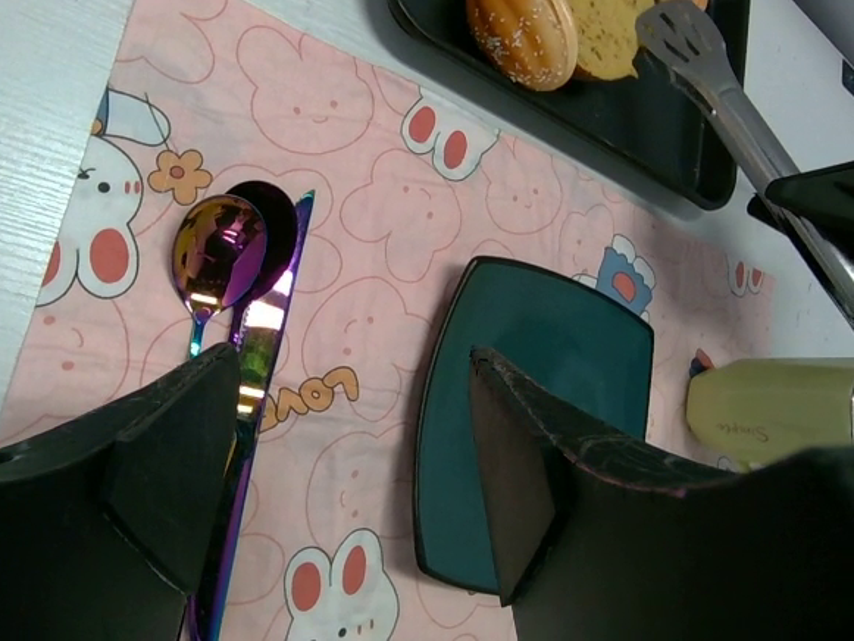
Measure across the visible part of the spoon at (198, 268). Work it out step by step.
Actual size ~ 3.6 cm
Edge pixels: (172, 255), (246, 292)
Size in the image = sqrt((246 - 172)**2 + (292 - 255)**2) = 83 px
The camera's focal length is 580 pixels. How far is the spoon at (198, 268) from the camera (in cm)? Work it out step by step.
Depth = focal length * actual size / size in the image = 580 * 3.6 / 83 = 25.2 cm
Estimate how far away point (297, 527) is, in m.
0.274
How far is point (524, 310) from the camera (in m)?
0.335
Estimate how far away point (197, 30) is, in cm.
26.7
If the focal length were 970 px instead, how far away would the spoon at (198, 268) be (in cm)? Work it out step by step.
Depth = focal length * actual size / size in the image = 970 * 3.6 / 83 = 42.1 cm
